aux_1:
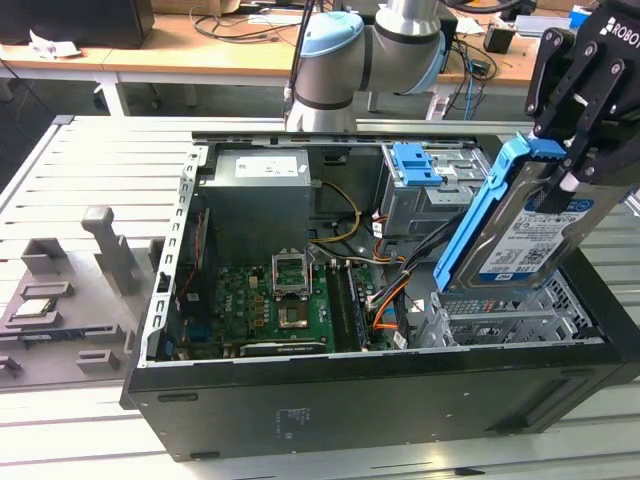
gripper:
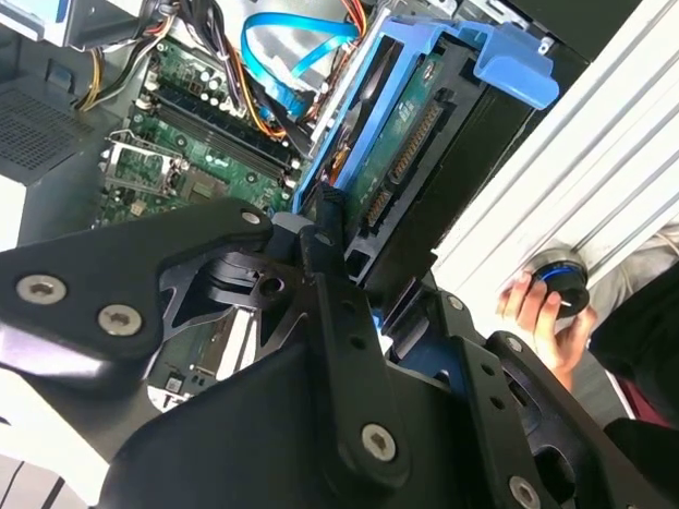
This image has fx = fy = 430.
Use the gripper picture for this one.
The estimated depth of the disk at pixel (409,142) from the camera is 11.8 centimetres.
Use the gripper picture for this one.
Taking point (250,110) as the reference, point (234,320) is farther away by 16.3 centimetres.
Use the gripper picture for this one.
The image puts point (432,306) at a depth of 12.6 centimetres.
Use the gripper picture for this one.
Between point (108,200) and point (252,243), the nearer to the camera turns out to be point (252,243).
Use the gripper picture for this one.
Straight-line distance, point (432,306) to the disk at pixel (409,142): 4.7 centimetres.
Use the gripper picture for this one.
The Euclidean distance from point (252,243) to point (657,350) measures 87.1 centimetres.
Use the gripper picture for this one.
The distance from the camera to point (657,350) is 74.3 centimetres.
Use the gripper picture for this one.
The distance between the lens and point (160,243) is 8.5 centimetres.
